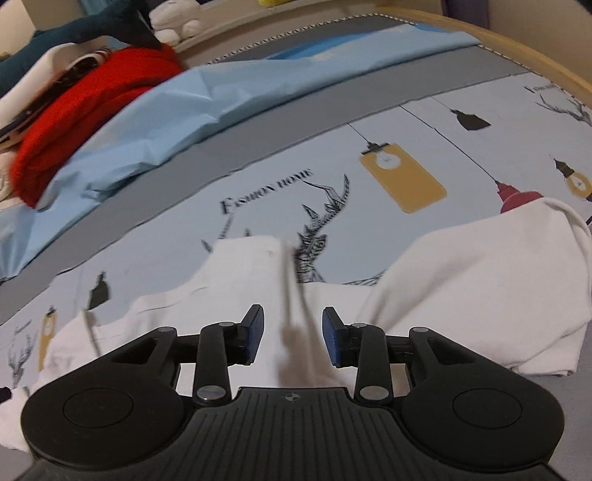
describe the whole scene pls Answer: A black gripper is over a bed-like surface with a printed grey and white sheet on it. Crumpled white fabric lies in front of the gripper, with a strip of light blue cloth behind it. Folded fabrics, including a red one, are piled at the upper left.
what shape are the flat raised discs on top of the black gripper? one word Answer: Circular
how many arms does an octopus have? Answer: Eight
Is it more than 200 mm from the camera to the point at x=292, y=281? Yes or no? Answer: Yes.
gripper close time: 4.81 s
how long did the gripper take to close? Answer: 4.81 s
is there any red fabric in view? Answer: Yes, upper left
